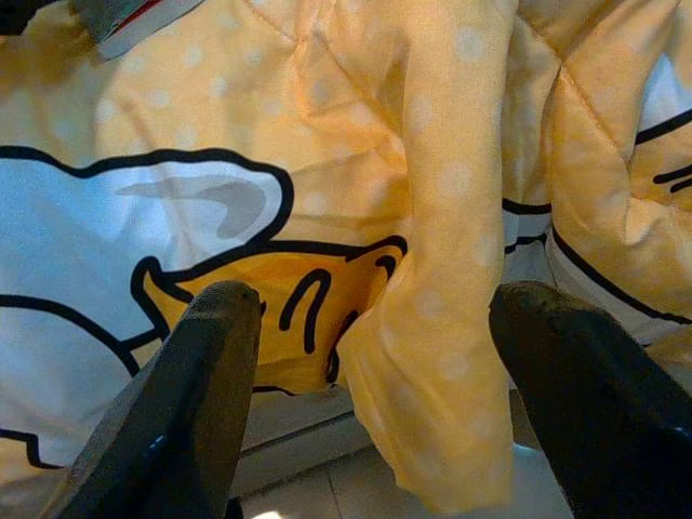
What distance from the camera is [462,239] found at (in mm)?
176

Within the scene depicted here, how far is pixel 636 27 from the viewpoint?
0.227 metres

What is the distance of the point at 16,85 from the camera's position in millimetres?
219

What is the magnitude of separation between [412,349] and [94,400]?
0.523 feet

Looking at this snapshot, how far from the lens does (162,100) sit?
225mm

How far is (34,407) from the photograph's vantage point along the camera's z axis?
215 millimetres

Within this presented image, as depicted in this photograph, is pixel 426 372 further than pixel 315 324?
No

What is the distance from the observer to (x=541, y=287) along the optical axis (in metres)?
0.091

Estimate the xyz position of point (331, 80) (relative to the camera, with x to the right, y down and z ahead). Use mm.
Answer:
(-7, -86, 215)

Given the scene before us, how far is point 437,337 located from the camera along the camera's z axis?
0.199 metres

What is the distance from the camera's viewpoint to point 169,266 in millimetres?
213

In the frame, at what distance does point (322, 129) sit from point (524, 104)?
0.106 m

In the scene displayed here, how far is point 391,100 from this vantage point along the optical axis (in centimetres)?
20.6

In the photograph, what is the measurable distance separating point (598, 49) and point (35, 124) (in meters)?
0.287

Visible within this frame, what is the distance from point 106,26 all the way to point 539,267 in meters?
0.297

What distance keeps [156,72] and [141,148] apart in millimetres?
44

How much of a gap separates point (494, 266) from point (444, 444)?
95mm

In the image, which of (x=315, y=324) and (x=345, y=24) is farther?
(x=315, y=324)

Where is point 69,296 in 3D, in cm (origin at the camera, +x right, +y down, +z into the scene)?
(-13.0, 1.9, 20.6)

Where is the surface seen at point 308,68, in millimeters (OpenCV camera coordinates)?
(-18, -92, 216)

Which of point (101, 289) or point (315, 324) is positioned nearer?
point (101, 289)
